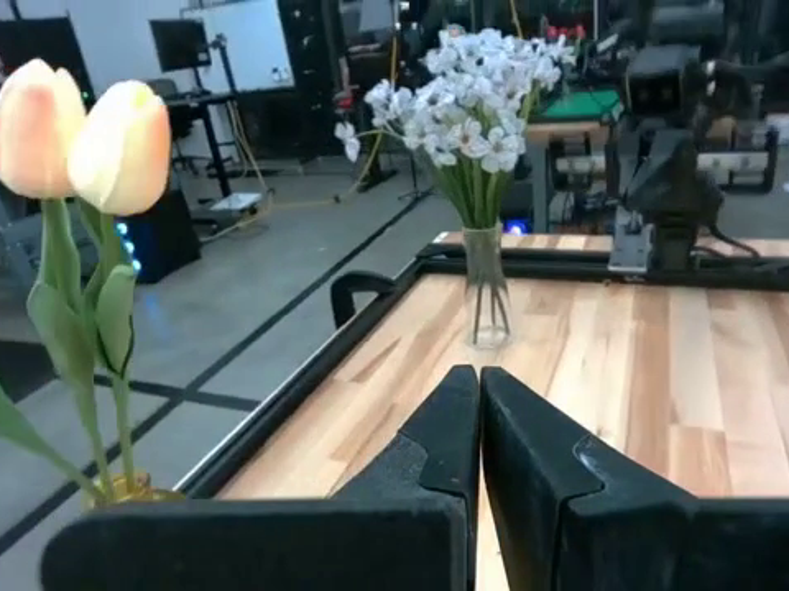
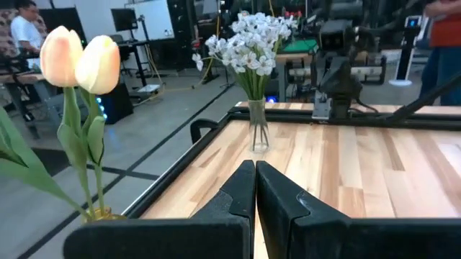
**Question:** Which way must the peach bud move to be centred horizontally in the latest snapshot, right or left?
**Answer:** Right.

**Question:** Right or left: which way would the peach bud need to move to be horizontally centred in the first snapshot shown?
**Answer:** Right.

